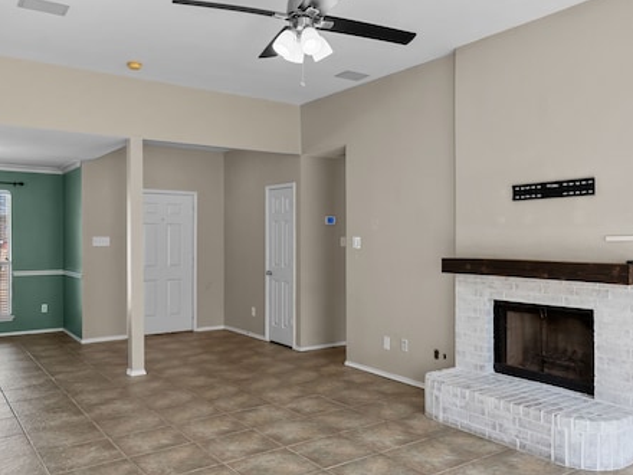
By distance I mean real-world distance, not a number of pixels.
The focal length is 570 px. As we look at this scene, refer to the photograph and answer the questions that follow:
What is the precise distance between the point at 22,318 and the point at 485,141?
6.63 meters

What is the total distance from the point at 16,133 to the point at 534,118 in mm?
4521

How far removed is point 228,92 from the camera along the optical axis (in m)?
6.20

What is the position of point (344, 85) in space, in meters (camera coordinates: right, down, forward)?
(0.29, -1.55, 5.93)

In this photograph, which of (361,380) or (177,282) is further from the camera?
(177,282)

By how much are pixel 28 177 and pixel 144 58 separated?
3.95m

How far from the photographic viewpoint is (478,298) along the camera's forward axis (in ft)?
14.7

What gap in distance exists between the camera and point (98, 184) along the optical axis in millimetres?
7390

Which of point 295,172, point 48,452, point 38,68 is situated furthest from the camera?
point 295,172

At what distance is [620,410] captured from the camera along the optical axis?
11.5 ft

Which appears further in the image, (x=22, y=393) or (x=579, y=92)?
(x=22, y=393)

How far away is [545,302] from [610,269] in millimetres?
607

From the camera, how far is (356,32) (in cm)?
319

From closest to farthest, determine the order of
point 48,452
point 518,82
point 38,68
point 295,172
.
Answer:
point 48,452, point 518,82, point 38,68, point 295,172

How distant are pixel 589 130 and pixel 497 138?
746mm

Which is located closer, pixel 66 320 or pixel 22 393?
pixel 22 393

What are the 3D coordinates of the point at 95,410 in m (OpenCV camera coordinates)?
(-1.74, 1.36, 4.49)

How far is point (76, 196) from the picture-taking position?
295 inches

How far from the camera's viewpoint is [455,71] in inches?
190

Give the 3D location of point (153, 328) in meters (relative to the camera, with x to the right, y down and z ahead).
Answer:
(-2.25, 1.26, 7.90)

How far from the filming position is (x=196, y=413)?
14.5 ft

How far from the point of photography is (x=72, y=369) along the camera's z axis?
5890 millimetres

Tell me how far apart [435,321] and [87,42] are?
3698 mm
